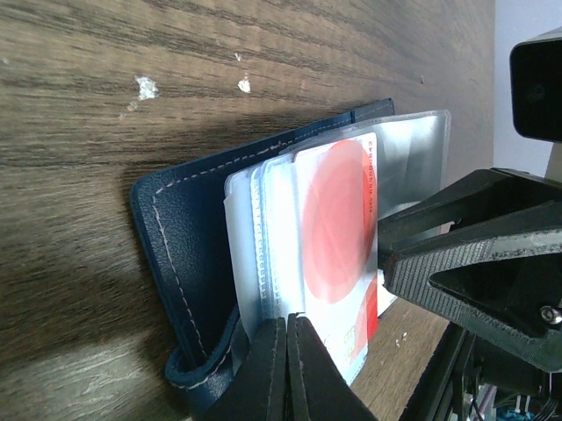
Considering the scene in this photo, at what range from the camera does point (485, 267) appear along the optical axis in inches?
5.88

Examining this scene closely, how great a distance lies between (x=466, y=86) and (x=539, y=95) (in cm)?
27.0

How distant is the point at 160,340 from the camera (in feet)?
0.266

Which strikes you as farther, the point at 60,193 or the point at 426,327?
the point at 426,327

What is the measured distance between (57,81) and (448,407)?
411mm

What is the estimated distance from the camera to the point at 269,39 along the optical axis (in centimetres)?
11.0

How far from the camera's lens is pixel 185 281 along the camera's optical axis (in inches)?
3.23

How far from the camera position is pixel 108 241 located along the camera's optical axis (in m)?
0.071

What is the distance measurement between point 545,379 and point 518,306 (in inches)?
13.02

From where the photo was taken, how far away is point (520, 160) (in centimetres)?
61.7

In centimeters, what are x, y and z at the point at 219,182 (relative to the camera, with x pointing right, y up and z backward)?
(-1.7, 0.8, -9.0)

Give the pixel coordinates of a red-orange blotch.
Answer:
[339,219]

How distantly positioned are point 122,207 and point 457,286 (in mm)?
126

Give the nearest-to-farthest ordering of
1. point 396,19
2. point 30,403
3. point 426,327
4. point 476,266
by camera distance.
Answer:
1. point 30,403
2. point 476,266
3. point 396,19
4. point 426,327

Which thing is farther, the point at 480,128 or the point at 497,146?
the point at 497,146

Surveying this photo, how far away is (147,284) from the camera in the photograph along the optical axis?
7.8 cm

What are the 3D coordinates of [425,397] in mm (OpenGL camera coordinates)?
(121, -158, -292)

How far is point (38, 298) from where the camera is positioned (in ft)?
0.200
